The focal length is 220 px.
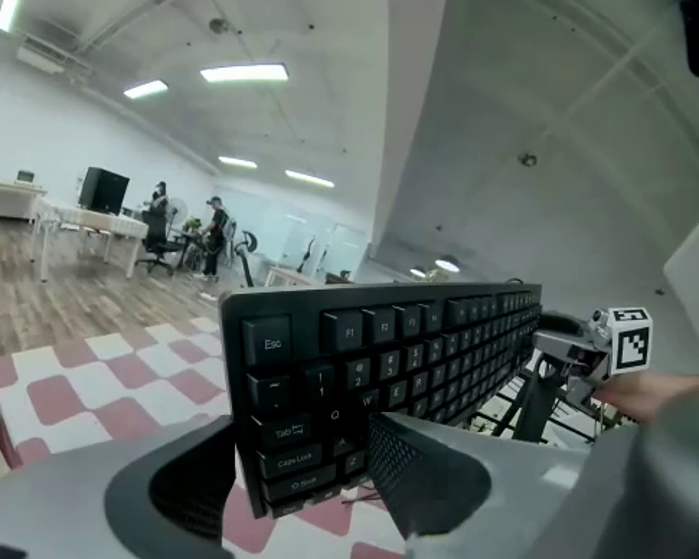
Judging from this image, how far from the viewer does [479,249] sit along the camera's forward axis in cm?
485.3

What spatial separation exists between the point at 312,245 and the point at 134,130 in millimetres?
5252

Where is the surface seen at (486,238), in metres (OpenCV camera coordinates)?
(2.825, -0.880, 4.311)

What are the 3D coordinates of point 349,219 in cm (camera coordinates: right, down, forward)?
(2.2, -157.3, 575.2)

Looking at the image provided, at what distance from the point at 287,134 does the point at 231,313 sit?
5.311m

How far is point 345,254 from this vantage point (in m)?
5.775

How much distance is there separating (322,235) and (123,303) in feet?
15.511

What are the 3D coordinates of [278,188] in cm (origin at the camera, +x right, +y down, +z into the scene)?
(-189.8, -262.3, 577.2)

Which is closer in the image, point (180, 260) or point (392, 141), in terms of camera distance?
point (392, 141)

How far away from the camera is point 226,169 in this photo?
5619mm

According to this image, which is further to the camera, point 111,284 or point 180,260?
point 180,260

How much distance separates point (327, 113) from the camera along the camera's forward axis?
133.25 inches

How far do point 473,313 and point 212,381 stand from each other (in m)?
0.425

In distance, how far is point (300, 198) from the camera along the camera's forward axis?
576.4 centimetres

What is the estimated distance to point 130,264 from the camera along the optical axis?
2057mm

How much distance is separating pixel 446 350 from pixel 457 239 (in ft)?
17.722

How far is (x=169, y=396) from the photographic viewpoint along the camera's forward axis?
24.0 cm

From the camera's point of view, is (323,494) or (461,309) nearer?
(323,494)

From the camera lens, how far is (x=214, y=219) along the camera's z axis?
3280 millimetres

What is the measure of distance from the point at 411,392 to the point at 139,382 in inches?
15.59

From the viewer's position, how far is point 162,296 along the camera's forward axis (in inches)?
85.10

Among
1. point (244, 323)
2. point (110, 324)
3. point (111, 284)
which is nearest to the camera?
point (244, 323)

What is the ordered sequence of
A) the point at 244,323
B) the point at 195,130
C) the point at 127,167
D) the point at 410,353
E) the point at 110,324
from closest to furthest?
the point at 244,323 < the point at 410,353 < the point at 110,324 < the point at 127,167 < the point at 195,130
